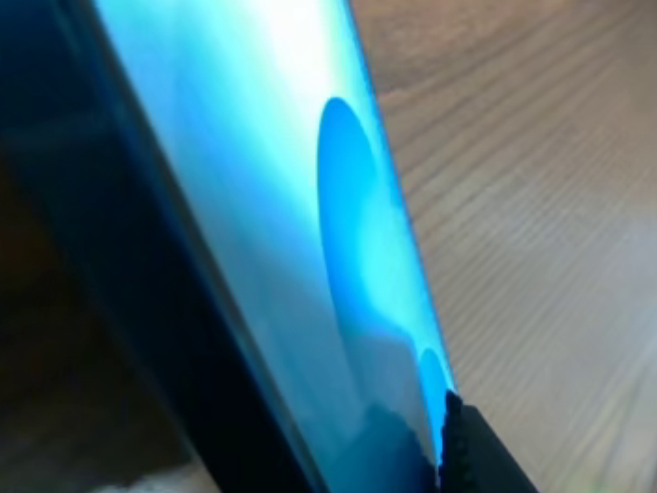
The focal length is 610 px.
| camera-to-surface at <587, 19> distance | 6.7 inches |
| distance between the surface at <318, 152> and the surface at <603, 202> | 6.2 inches |
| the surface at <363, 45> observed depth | 4.3 inches |
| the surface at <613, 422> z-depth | 9.8 inches |
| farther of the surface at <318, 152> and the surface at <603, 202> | the surface at <603, 202> |
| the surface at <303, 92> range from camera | 2.9 inches |
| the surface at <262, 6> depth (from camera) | 2.7 inches |
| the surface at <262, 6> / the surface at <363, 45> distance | 1.8 inches |
